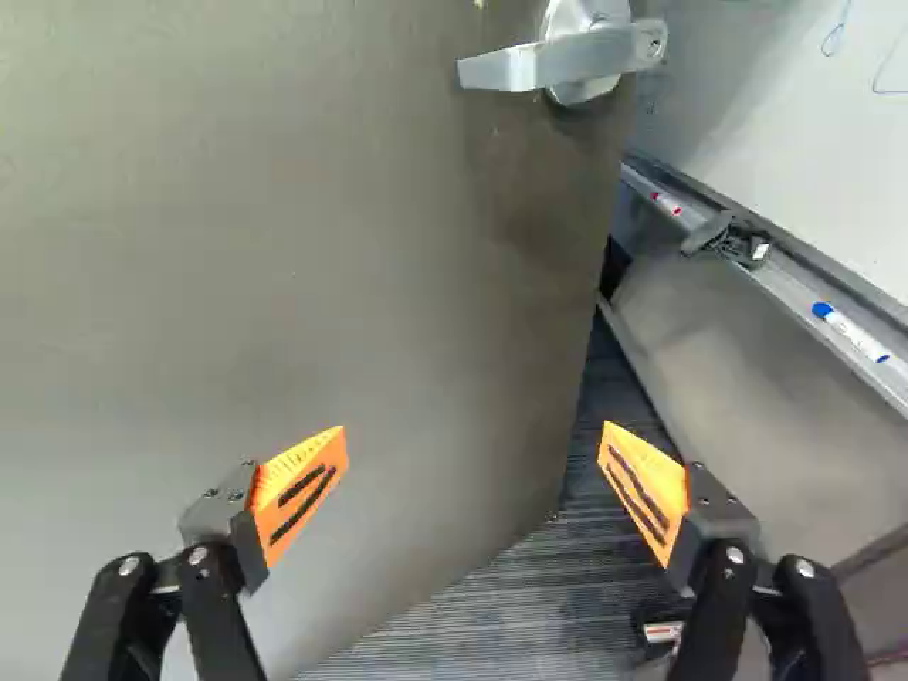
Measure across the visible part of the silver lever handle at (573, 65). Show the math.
Real size ≈ 12.7 cm
Endpoints: (490, 89), (666, 40)
Apparent size = √((666 − 490)² + (89 − 40)²) = 183 px
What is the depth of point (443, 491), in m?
0.601
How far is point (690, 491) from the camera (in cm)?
12.6
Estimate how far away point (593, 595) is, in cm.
84.0
